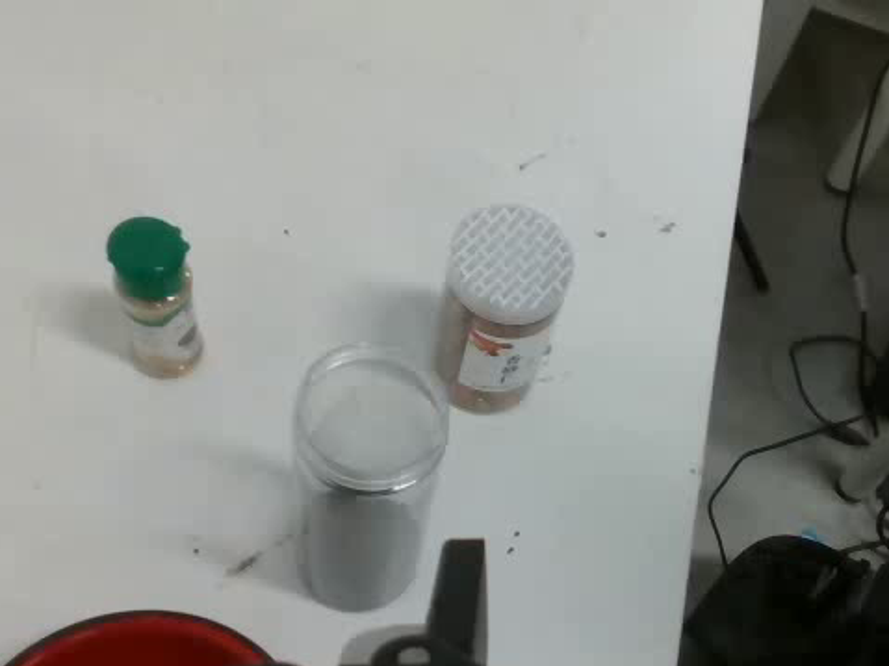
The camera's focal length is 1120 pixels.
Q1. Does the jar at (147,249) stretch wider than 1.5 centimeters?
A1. Yes

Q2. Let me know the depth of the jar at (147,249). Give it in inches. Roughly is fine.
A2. 22 inches

